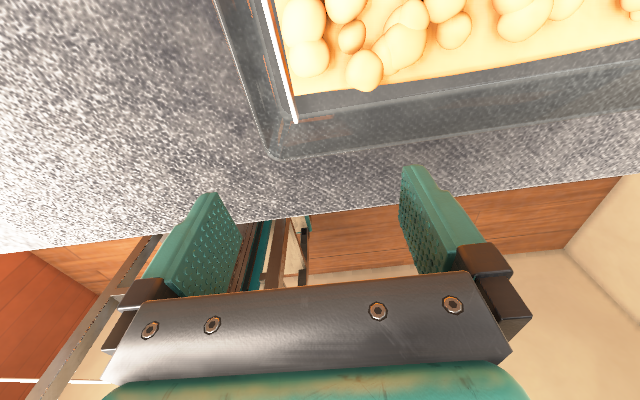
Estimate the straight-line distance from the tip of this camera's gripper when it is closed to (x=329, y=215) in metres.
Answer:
1.257

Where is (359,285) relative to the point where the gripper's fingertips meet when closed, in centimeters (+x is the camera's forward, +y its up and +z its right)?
(-6.7, -2.0, 1.5)

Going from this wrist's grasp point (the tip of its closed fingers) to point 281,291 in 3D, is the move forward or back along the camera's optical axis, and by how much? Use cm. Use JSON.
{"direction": "back", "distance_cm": 6.5}

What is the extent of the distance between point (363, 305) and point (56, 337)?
2584mm

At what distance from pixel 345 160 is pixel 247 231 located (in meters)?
0.564

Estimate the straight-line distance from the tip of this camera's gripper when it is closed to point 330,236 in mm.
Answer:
1395

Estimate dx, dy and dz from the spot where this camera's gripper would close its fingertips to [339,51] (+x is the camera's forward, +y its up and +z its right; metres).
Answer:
(0.068, 0.129, 0.020)

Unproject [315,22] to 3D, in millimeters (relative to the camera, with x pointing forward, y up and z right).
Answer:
(171, 129, -3)

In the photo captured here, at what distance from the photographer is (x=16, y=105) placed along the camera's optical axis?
0.825ft

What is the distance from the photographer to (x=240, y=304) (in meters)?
0.065

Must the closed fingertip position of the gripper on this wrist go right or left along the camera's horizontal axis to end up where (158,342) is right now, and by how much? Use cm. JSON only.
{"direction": "left", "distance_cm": 3.8}

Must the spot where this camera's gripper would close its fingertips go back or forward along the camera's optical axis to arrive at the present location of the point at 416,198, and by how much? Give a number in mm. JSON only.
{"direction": "back", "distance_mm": 32}

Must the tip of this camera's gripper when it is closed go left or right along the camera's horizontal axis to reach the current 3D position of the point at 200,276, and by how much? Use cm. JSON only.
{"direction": "left", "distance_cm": 4.7}

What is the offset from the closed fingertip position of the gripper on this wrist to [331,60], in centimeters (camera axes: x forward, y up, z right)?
(7.2, 12.4, 1.4)

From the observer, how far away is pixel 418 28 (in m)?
0.177

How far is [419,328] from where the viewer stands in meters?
0.054

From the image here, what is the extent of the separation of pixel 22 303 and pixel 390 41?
96.59 inches

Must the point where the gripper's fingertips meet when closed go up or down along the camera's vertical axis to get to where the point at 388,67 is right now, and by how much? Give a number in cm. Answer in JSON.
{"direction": "up", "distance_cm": 11.3}

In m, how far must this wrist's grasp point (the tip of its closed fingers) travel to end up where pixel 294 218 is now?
1.077

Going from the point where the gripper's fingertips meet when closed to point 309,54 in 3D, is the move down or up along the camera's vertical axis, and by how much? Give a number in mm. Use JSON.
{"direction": "up", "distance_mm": 116}
